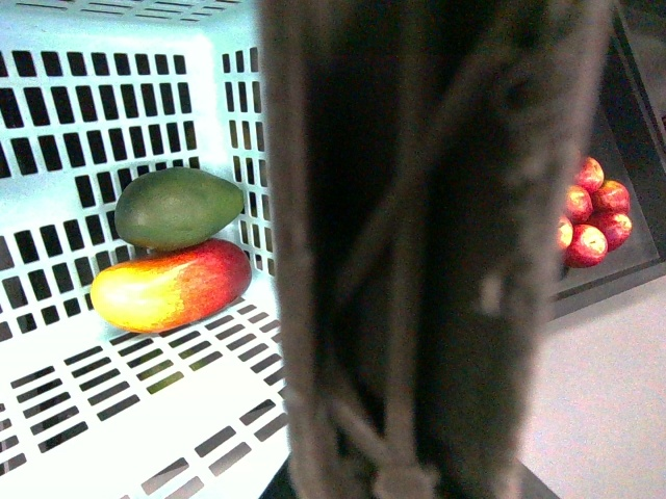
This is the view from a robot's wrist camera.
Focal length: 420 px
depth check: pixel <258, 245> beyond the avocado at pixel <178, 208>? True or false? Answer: true
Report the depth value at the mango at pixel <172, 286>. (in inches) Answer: Depth: 11.2 in.
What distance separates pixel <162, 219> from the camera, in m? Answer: The depth is 0.273 m.
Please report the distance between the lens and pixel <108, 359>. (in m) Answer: Approximately 0.276 m.
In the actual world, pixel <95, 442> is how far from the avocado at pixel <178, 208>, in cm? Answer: roughly 14.5 cm
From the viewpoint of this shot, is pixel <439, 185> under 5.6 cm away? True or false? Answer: false
